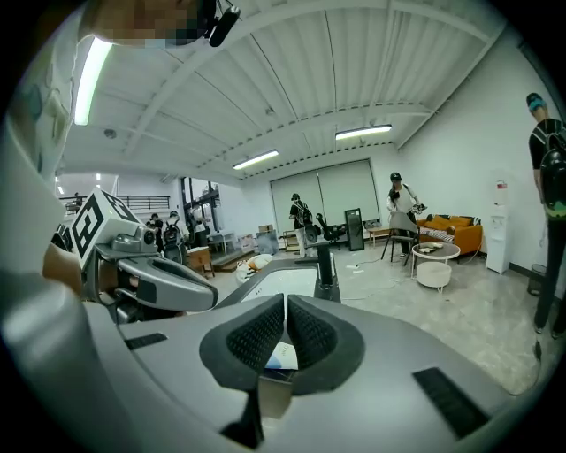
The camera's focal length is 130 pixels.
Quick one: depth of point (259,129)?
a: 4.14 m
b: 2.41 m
b
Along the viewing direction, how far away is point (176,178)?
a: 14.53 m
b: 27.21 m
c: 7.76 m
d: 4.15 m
d
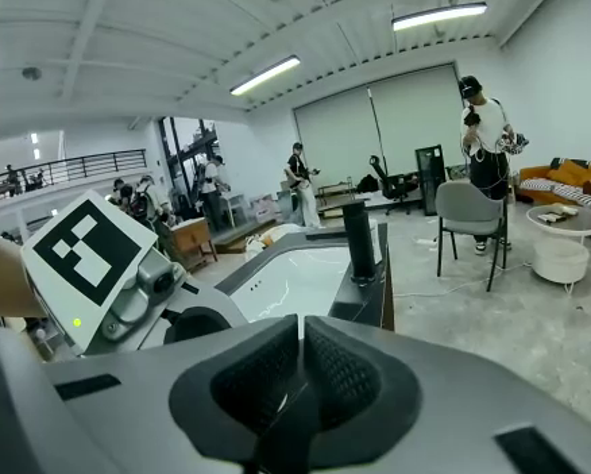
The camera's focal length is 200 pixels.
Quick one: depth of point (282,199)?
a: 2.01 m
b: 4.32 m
b
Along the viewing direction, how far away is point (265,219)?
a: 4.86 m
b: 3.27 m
a
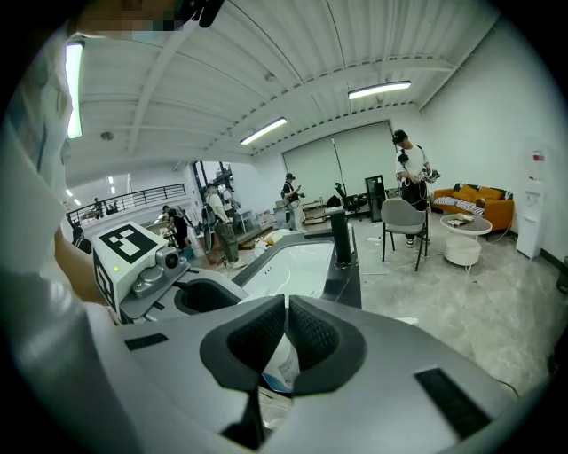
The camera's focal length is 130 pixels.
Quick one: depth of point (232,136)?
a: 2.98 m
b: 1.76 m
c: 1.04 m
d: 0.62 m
a
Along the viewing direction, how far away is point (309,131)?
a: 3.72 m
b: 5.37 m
a
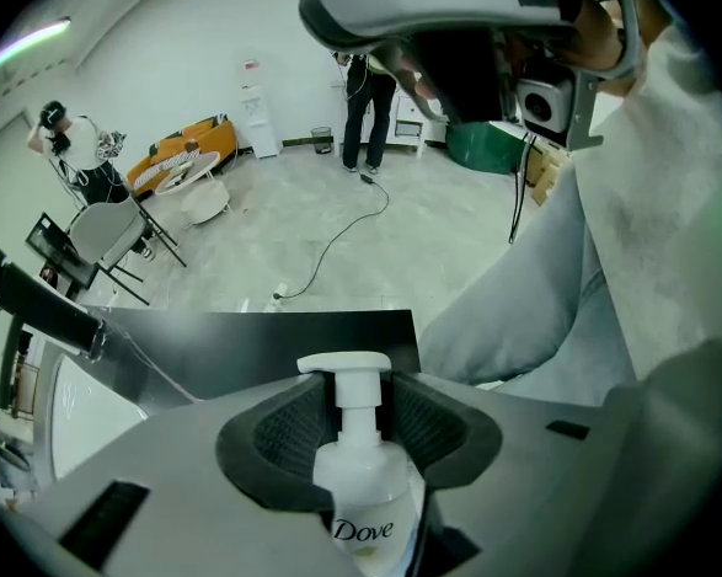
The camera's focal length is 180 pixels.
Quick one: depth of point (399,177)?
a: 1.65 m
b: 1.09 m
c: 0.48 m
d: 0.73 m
a
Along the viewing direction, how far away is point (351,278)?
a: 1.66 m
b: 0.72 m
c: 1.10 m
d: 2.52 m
c
